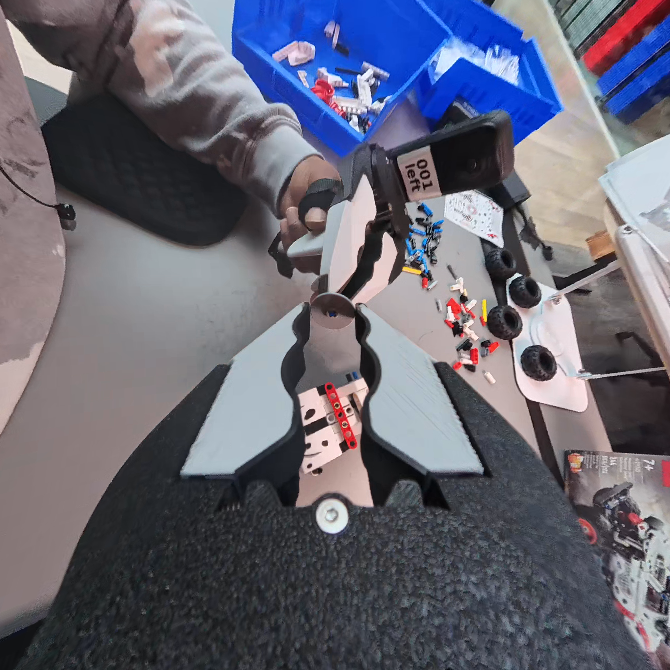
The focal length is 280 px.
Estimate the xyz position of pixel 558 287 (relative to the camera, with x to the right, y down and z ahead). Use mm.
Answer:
(1436, -308, 1803)

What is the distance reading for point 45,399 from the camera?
0.22 meters

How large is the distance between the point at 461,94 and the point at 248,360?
0.66m

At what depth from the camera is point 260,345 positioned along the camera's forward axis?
0.338 feet

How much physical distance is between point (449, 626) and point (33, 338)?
1.033 ft

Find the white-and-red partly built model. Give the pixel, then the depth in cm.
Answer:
(333, 420), 22.9 cm

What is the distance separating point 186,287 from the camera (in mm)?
287

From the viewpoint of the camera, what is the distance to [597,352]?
179.4 centimetres

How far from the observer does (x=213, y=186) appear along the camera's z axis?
311 mm

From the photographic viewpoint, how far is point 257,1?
347 mm

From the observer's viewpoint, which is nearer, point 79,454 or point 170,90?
point 79,454

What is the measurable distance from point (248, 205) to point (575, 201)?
3.00 m

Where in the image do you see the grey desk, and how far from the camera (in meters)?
[152, 326], 0.265 meters

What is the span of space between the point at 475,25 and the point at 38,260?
0.85 meters

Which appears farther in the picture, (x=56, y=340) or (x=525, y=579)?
(x=56, y=340)

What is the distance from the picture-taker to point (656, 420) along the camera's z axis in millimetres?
1789

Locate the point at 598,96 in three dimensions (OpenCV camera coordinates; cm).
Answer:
(319.5, -288.2, 340.2)

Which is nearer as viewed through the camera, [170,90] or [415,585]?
[415,585]

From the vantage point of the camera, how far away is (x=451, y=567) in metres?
0.04

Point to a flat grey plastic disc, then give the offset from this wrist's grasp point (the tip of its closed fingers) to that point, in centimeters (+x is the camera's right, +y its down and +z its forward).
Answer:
(332, 312), offset (-0.2, 0.3, -0.7)
